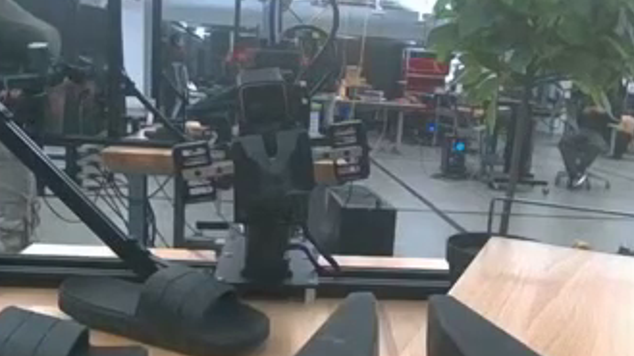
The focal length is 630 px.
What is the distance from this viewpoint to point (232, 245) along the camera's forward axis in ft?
2.559

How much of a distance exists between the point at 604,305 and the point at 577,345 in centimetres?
7.9

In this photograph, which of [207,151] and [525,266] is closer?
[525,266]

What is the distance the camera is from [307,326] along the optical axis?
673 millimetres

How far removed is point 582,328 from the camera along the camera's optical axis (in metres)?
0.326

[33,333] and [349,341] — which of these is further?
[33,333]

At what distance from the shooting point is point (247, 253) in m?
0.756

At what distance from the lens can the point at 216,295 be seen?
23.97 inches

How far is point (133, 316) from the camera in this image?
0.606m

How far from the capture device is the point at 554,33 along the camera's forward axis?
0.555 m

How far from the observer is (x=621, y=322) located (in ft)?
1.112

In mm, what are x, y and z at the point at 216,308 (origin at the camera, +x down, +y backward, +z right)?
(130, -611, -99)

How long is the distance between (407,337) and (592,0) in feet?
1.216

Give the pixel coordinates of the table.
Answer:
(139,160)

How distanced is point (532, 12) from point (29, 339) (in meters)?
0.494

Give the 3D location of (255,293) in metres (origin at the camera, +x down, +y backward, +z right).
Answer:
(0.142, -0.759, -0.075)

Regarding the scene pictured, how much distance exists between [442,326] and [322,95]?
22.52 inches
